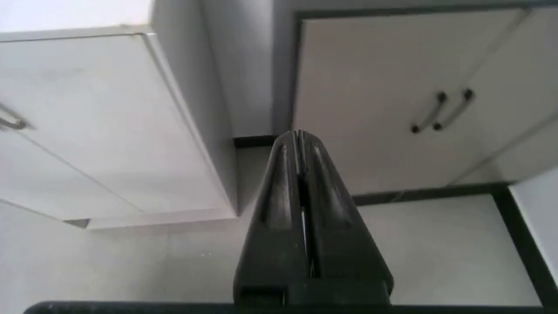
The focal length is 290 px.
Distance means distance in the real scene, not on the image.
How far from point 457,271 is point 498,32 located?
95.1 centimetres

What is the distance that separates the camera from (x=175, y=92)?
1.559 ft

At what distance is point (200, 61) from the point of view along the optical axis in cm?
64.9

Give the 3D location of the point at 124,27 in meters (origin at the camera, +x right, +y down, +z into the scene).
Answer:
(-0.186, -0.154, 0.346)

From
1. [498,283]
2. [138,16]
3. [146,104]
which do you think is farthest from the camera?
[498,283]

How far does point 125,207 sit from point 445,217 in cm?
121.3

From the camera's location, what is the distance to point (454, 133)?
2.472 ft

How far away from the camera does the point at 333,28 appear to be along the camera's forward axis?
38.8 cm

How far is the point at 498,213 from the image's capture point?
1.173 m

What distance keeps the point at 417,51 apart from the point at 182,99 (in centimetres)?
39.5

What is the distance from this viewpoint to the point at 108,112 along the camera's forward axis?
49.2cm

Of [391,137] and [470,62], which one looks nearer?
[470,62]

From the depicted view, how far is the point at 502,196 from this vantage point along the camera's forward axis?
1197mm

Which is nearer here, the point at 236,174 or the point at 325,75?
the point at 325,75

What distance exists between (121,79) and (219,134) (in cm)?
43.9

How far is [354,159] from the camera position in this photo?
0.811 m

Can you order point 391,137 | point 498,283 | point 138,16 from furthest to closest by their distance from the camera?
point 498,283 > point 391,137 > point 138,16

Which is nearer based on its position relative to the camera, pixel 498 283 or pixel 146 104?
pixel 146 104

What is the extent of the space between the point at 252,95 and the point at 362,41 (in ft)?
2.144

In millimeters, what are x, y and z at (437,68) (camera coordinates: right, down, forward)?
(283, -153, 506)

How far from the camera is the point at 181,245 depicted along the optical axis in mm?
1078

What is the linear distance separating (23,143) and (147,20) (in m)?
0.408

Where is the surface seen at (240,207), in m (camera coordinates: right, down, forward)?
(-0.149, 0.208, 1.141)
